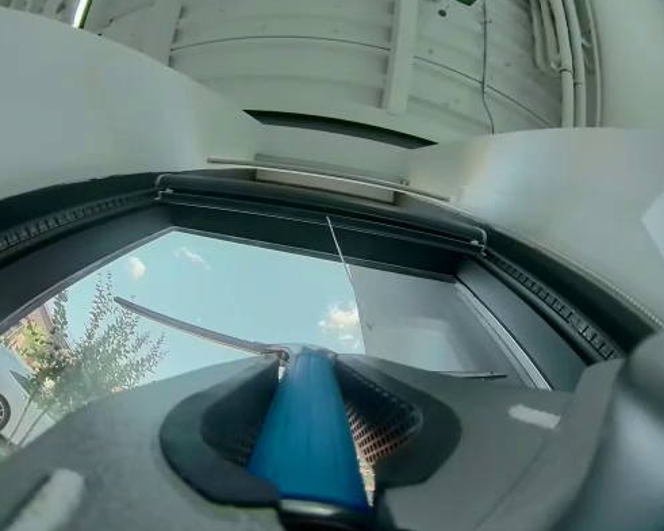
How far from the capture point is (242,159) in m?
0.737

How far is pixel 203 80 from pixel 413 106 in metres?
1.407

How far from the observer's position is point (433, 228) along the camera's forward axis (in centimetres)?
35.8

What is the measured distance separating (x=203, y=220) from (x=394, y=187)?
1.588 feet

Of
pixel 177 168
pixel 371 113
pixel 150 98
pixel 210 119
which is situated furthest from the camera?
pixel 371 113

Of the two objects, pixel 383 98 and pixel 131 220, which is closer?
pixel 131 220

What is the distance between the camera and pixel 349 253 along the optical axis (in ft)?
1.255

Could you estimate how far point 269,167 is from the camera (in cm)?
51.8

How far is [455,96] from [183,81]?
1.537 meters

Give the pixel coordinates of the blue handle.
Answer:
(307, 436)

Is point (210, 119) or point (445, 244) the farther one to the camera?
point (210, 119)

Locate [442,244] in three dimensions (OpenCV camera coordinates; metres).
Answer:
(0.200, -0.036, 0.351)

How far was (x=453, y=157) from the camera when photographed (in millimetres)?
576

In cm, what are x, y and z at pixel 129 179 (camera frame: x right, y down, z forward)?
(-36.5, -15.6, 24.8)

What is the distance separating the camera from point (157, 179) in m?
0.312

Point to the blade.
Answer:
[188,328]

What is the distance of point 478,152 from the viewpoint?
0.461 m

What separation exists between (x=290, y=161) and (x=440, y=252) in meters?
0.826

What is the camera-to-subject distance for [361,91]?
3.362 ft
